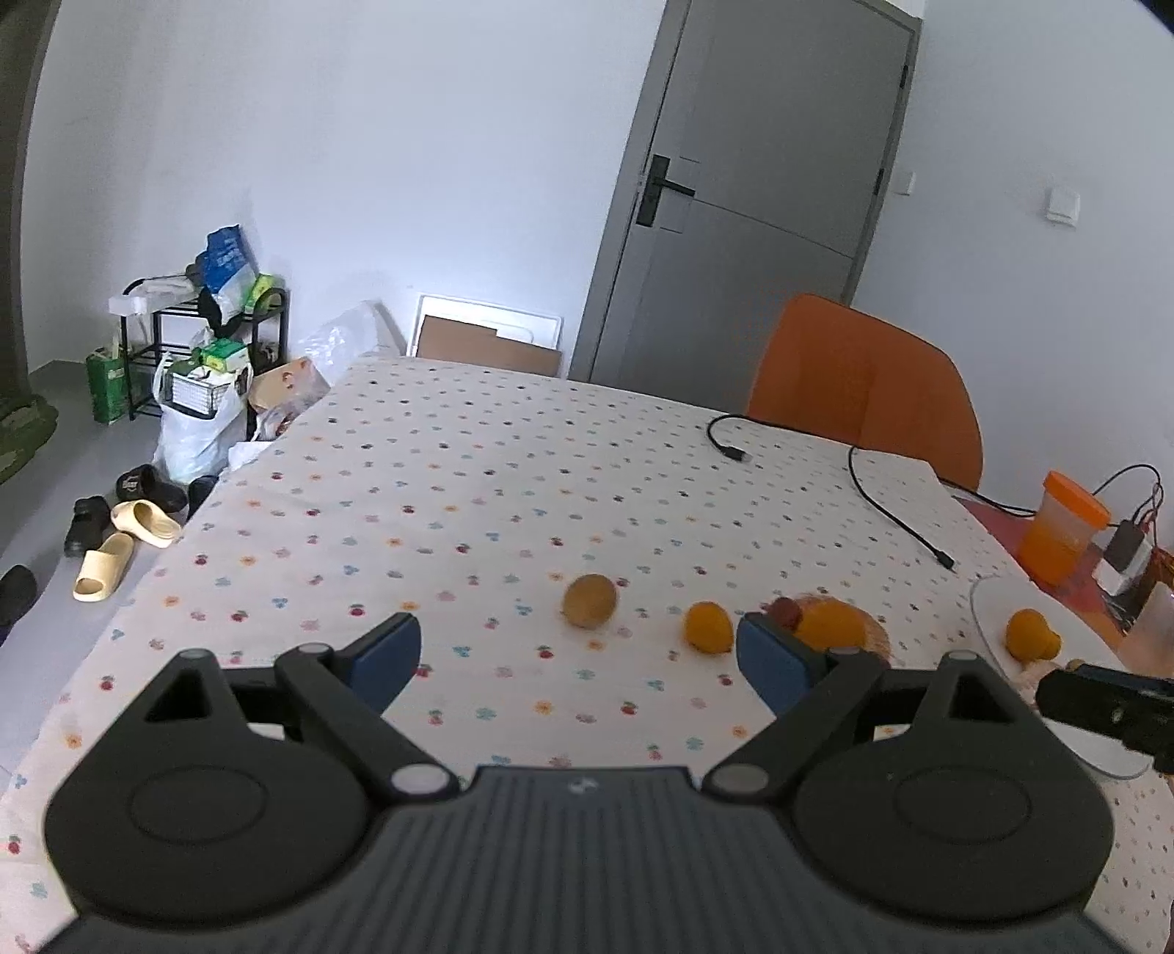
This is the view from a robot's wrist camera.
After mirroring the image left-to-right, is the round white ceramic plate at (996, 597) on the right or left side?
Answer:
Left.
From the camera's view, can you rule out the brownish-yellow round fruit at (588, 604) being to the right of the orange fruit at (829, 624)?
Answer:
Yes.
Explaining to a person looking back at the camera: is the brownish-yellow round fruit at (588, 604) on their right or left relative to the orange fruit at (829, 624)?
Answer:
Right.
